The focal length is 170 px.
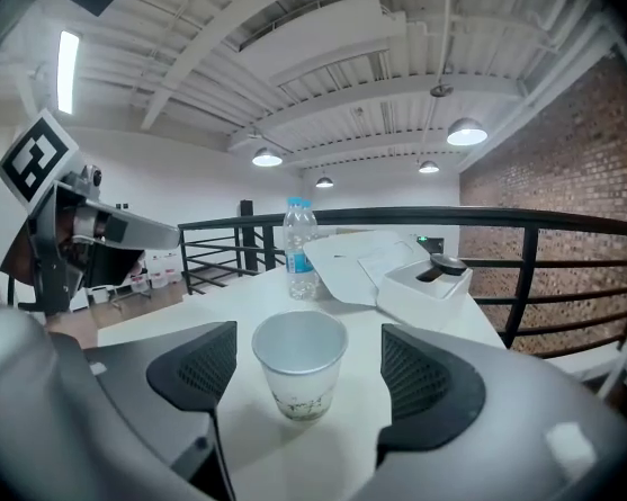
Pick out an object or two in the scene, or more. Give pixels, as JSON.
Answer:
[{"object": "disposable cup", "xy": [299, 363]}]

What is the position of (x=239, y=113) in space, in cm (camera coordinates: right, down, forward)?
(-140.1, -262.7, 251.2)

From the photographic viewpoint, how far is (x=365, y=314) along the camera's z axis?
0.300 m

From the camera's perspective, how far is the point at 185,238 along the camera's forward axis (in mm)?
2871

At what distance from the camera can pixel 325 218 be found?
2.823 feet

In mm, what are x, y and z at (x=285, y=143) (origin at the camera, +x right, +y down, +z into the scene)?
(-752, -2931, 4119)

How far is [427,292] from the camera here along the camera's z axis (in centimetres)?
22.8

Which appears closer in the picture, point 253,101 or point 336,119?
point 253,101

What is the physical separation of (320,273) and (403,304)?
147 millimetres

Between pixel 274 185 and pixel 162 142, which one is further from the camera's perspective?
pixel 274 185

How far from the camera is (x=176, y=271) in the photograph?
254.5cm

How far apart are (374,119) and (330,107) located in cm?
141.0

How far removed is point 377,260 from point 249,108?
356.9 cm

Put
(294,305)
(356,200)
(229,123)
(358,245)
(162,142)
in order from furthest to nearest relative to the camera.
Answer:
(356,200), (229,123), (162,142), (358,245), (294,305)

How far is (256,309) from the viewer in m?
0.328

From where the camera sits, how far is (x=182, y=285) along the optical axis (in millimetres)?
2443

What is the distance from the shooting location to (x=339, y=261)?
1.139ft

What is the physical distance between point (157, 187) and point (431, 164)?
6029 millimetres
